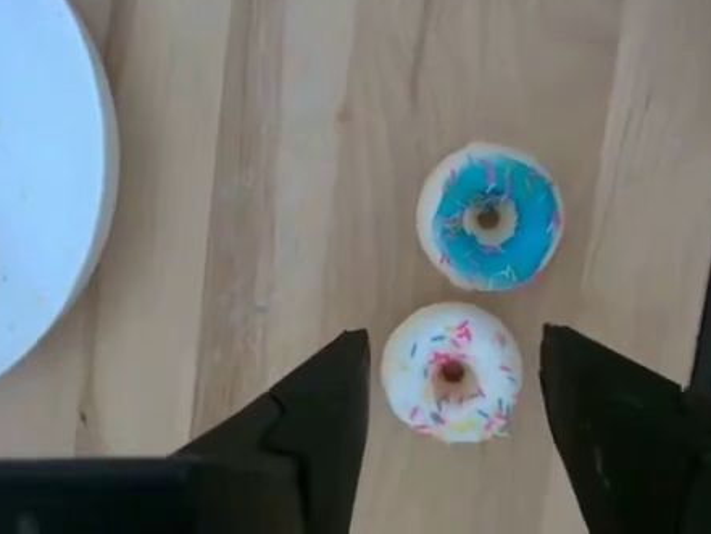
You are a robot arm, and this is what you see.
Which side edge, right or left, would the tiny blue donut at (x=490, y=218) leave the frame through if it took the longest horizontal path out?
Left.

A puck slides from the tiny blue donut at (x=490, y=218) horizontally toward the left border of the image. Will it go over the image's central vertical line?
Yes.

